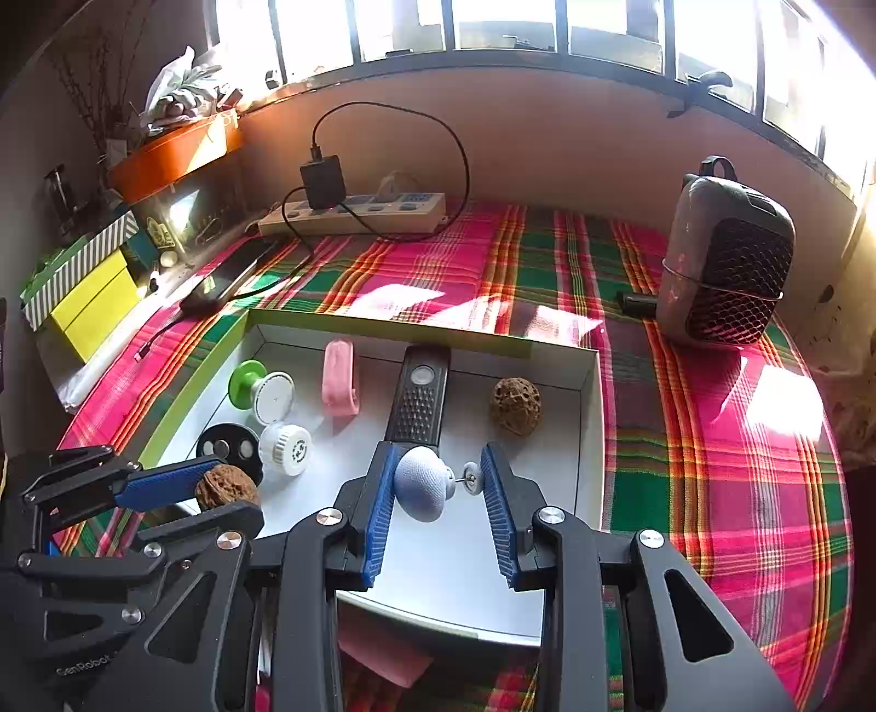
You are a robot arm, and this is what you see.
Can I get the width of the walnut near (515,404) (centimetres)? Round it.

3

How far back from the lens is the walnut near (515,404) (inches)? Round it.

6

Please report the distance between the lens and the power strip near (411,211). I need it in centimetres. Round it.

35

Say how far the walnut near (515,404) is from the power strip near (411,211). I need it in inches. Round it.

11

